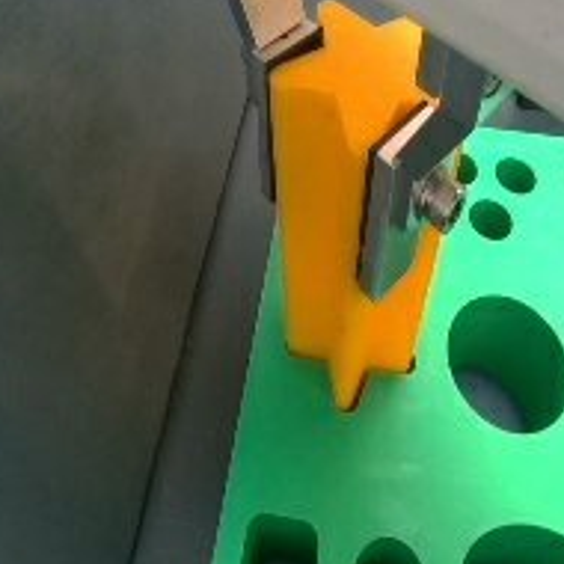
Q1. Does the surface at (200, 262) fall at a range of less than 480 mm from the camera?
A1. Yes

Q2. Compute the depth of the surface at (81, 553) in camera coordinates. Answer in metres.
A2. 0.20 m

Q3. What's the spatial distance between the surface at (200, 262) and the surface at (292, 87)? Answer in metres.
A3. 0.17 m

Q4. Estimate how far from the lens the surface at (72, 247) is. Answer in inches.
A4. 9 in

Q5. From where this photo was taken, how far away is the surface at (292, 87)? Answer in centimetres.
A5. 13 cm

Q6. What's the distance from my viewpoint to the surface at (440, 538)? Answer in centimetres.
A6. 16 cm

